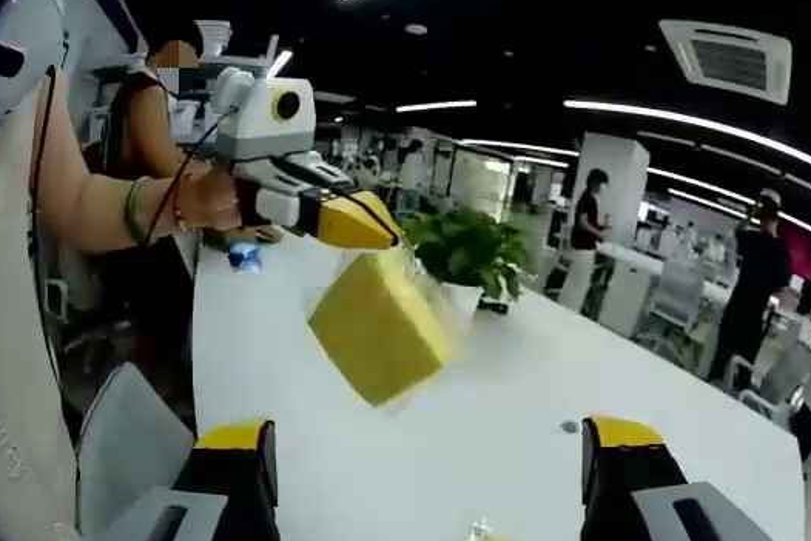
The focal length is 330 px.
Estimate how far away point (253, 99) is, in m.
0.183
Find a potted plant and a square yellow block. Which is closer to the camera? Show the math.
Potted plant: at (469, 252), depth ≈ 77.0 cm
Square yellow block: at (381, 332), depth ≈ 19.7 cm
Depths: 19.7 < 77.0
Closer: square yellow block
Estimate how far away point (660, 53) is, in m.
1.819
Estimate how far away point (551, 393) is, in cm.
64.1
